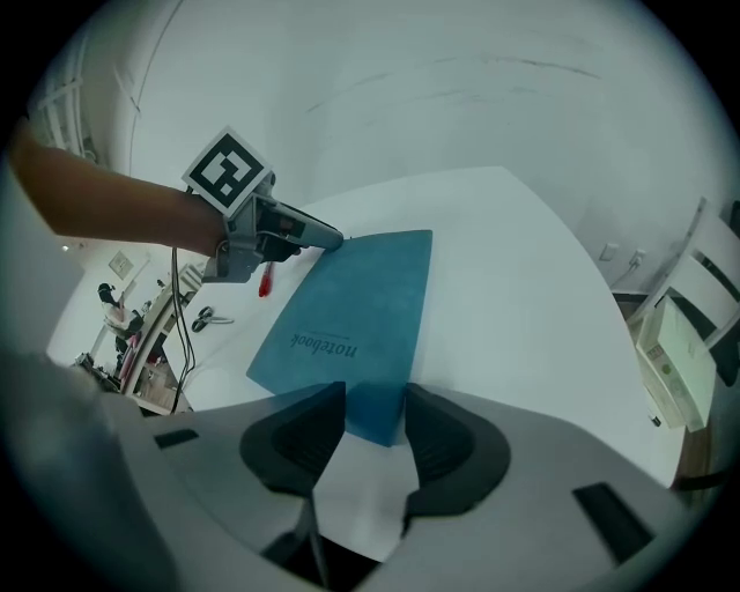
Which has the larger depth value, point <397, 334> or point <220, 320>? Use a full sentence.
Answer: Between point <397, 334> and point <220, 320>, the more distant from the lens is point <220, 320>.
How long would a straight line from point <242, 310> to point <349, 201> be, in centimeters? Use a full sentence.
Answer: Point <242, 310> and point <349, 201> sit about 34.6 centimetres from each other.
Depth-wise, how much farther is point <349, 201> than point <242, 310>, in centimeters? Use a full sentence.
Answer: The offset in depth of point <349, 201> relative to point <242, 310> is 15.6 centimetres.
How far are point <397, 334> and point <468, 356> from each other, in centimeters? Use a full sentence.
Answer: The real-world distance between point <397, 334> and point <468, 356> is approximately 5.6 centimetres.
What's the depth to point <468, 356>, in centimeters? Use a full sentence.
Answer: The depth at point <468, 356> is 11.2 centimetres.
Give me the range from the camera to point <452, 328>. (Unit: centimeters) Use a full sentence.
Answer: In camera coordinates, point <452, 328> has a depth of 13.0 centimetres.
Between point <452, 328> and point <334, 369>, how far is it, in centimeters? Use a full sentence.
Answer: The vector from point <334, 369> to point <452, 328> has a length of 9.9 centimetres.
